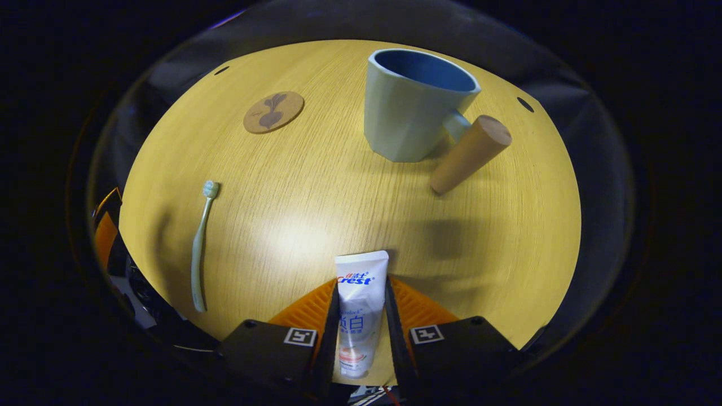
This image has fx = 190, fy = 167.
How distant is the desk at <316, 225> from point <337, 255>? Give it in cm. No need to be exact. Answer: 3 cm
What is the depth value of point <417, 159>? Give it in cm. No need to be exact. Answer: 15 cm
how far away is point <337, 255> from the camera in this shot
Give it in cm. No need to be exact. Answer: 13 cm
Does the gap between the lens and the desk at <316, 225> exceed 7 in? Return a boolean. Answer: False
